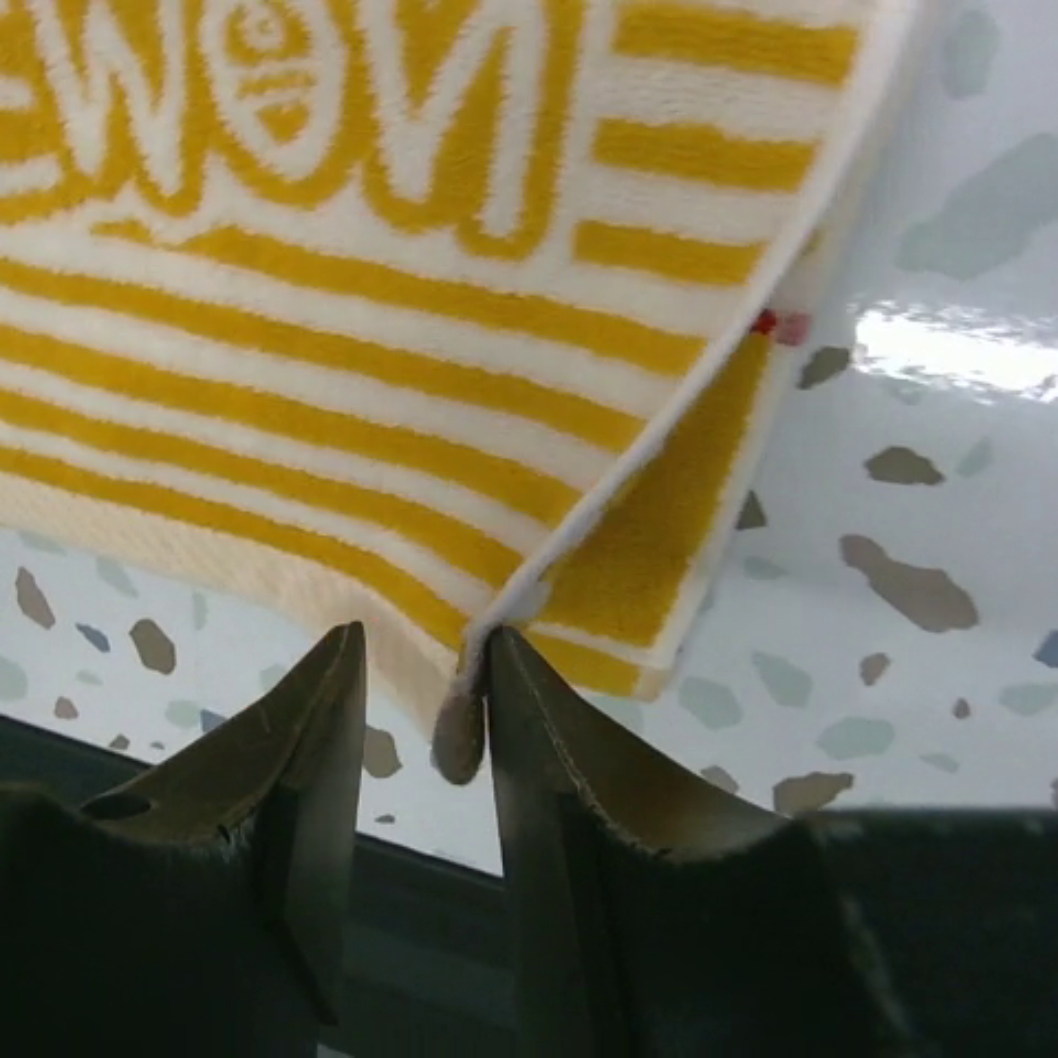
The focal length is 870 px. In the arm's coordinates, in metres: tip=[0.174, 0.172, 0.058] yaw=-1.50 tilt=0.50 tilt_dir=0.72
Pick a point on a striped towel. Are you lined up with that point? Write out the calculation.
Striped towel: pixel (314, 307)
Where the gripper would land: (491, 534)
Gap right in the picture: about -0.038 m
Gap up in the picture: about 0.046 m
Picture right, in the arm's axes = (cos(yaw), sin(yaw)) = (cos(-1.50), sin(-1.50)) = (0.071, -0.997)
Picture up, in the arm's axes = (-sin(yaw), cos(yaw)) = (0.997, 0.071)
Move = gap right * picture right + gap up * picture up = -0.038 * (0.071, -0.997) + 0.046 * (0.997, 0.071) = (0.043, 0.041) m
Goal = tip + move = (0.174, 0.172) + (0.043, 0.041) = (0.217, 0.213) m
Distance to move = sqrt(0.043^2 + 0.041^2) = 0.059 m
Lined up (within 0.02 m)? 0.059 >= 0.02, so no
